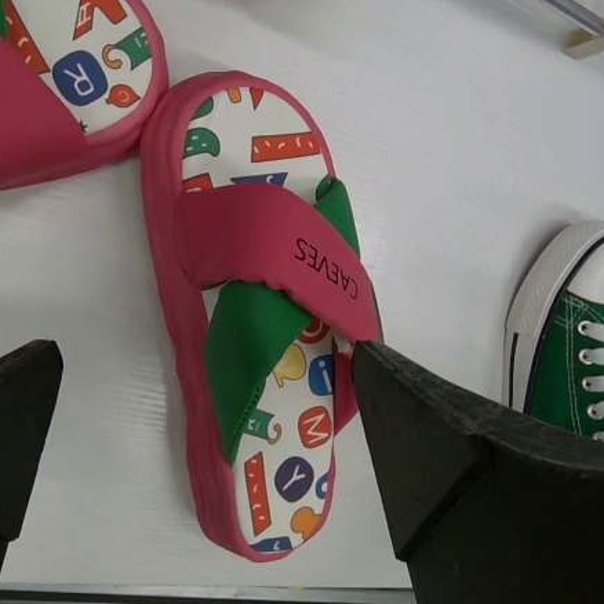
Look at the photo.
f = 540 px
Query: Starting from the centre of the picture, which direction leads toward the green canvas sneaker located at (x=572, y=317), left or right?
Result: right
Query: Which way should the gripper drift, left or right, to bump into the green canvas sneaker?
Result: right
